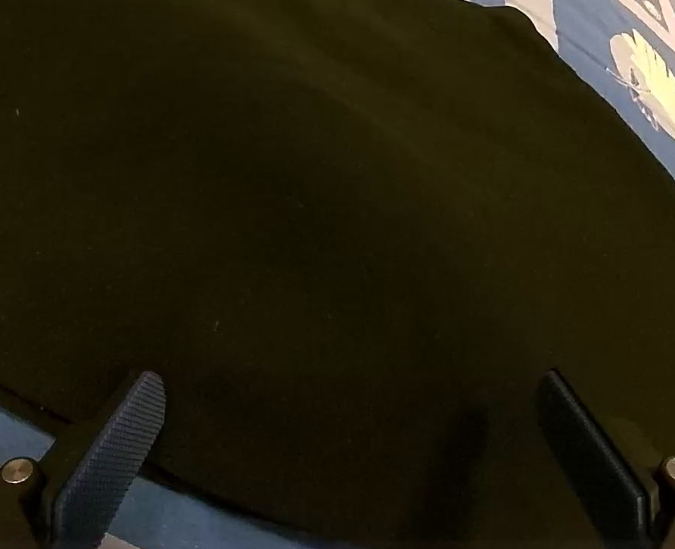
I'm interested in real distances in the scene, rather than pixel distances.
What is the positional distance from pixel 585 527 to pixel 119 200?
19.5 centimetres

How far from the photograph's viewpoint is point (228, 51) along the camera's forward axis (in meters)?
0.13

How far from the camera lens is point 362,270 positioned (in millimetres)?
136

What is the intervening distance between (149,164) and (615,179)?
0.646ft

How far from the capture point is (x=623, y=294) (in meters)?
0.18

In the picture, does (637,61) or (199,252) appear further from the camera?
(637,61)

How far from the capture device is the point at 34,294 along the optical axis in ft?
0.35

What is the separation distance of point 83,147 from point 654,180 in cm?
25.0

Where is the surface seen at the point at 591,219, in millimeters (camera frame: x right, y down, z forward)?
(109, -22, 178)

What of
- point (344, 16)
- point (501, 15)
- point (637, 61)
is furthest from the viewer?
point (637, 61)

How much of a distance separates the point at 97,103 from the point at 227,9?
55mm

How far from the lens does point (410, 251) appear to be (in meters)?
0.14

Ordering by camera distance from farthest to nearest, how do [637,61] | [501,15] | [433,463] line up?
[637,61] > [501,15] > [433,463]

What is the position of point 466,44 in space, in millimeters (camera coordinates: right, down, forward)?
(55, -97, 175)

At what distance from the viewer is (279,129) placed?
0.435 feet

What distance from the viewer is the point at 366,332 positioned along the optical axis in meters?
0.13

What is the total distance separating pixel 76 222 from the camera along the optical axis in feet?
0.37

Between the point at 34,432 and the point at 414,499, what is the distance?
110 mm

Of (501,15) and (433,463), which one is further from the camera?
(501,15)

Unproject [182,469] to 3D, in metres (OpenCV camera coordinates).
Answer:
(-0.040, 0.051, 0.109)

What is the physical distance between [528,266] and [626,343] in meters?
0.07

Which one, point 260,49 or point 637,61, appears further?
point 637,61

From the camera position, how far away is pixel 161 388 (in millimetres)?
109
